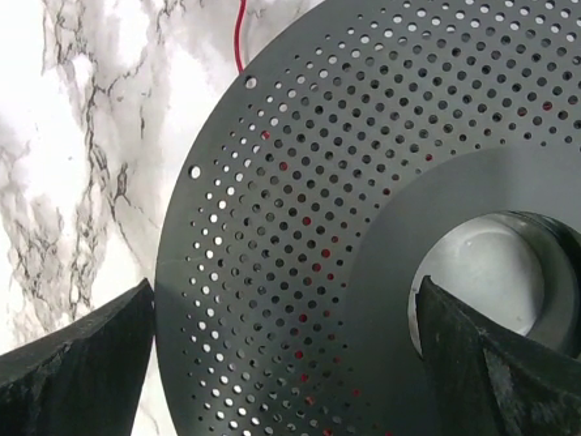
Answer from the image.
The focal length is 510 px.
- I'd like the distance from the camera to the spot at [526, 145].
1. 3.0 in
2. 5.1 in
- 2
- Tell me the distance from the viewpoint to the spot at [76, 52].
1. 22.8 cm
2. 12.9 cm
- 1
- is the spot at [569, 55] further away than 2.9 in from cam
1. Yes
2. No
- 1
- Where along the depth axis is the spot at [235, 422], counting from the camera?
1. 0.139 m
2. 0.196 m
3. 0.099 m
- 1
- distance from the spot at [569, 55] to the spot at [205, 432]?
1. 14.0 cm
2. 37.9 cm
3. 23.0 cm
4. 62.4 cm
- 1
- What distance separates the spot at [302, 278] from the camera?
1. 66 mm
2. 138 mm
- 2
